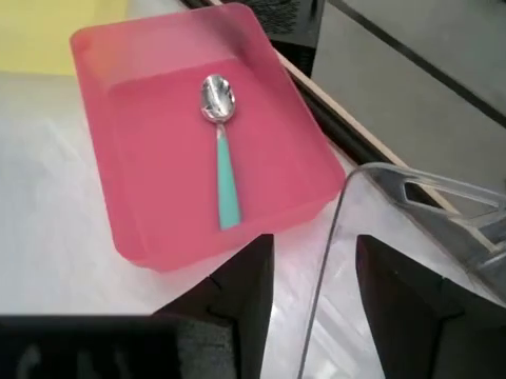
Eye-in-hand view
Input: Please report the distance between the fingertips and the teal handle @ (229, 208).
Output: My estimate: 22.3 centimetres.
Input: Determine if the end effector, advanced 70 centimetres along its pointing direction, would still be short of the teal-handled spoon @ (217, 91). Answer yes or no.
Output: No
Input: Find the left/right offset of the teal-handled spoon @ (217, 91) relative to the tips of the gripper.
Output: Just about 8.7 centimetres left.
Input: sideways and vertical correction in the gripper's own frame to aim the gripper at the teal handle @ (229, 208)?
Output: Go 6.3 centimetres left and 7.4 centimetres down.
